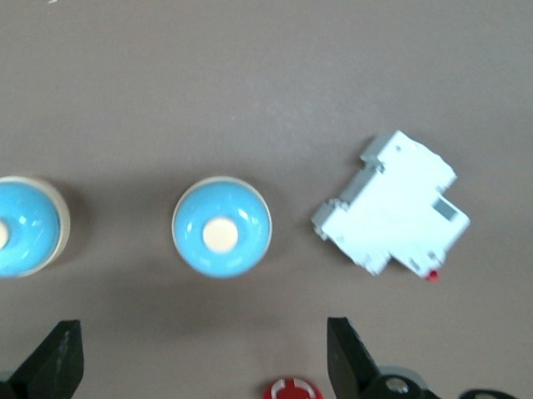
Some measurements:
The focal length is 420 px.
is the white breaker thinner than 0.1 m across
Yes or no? Yes
